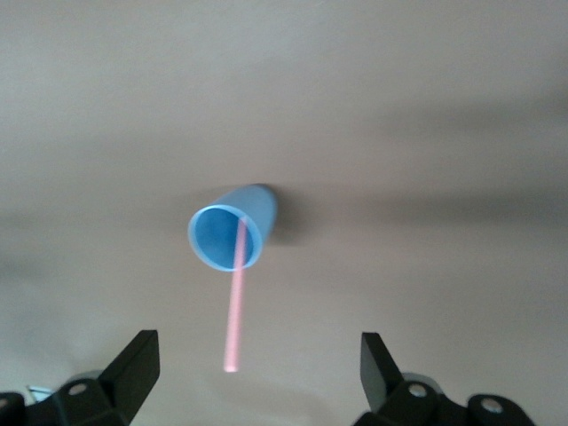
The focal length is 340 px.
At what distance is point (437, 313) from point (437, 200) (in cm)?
16.3

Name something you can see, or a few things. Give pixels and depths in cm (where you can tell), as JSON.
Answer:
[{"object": "chopstick", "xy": [236, 303]}, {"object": "blue cup", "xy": [228, 234], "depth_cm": 43.2}]

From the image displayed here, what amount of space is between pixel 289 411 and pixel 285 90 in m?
0.544

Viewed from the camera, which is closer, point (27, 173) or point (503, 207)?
point (503, 207)

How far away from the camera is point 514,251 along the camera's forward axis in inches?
15.62

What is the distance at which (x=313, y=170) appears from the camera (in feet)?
1.375

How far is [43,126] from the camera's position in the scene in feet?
1.626

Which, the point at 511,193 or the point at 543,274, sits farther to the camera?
the point at 543,274

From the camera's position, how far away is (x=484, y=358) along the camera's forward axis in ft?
1.529

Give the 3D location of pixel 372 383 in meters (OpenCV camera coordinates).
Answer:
(0.033, 0.064, 0.129)

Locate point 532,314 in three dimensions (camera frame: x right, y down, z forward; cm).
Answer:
(30.6, 12.5, 42.3)

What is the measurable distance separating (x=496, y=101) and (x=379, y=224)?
0.179 m

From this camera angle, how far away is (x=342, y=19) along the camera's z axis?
346 mm

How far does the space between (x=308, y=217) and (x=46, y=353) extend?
692 millimetres

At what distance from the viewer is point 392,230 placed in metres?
0.424

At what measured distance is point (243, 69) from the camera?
391 millimetres

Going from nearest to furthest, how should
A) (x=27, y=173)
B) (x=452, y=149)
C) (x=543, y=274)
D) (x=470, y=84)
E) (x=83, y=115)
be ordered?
(x=470, y=84)
(x=452, y=149)
(x=543, y=274)
(x=83, y=115)
(x=27, y=173)

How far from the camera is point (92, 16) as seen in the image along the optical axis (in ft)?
1.345
